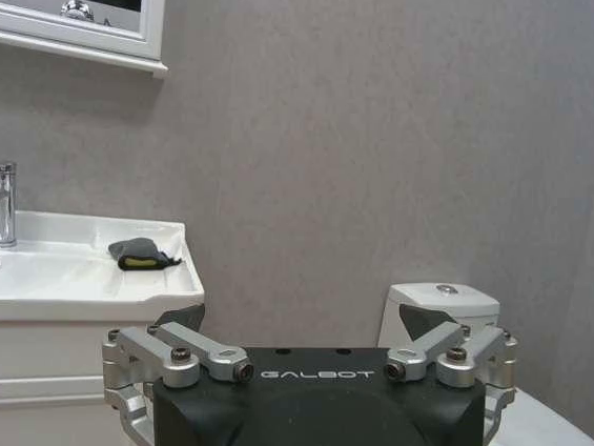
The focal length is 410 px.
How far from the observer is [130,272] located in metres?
0.867

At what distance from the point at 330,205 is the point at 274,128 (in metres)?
0.288

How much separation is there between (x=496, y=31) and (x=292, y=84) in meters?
0.738

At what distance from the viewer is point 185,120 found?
1068 millimetres

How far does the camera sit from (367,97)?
1.235 m

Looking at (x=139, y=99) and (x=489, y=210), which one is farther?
(x=489, y=210)

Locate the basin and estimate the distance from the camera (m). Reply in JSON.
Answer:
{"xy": [68, 271], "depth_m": 0.911}

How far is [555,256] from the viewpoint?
1628 millimetres

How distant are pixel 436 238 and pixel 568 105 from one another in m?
0.709

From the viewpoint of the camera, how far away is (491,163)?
1.440 meters

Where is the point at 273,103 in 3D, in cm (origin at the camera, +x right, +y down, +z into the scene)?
(-6.5, -33.3, 114.1)

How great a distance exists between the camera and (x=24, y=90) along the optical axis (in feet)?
3.041

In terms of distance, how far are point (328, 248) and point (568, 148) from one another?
3.331 ft

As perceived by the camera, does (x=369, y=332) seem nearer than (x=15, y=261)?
No

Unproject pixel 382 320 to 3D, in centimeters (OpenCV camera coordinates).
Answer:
(28.7, 32.9, 140.3)

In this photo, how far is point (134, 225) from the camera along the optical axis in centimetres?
104.9

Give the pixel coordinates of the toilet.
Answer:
(441,303)

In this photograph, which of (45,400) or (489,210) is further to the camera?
(489,210)

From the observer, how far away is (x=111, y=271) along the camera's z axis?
90.0 cm
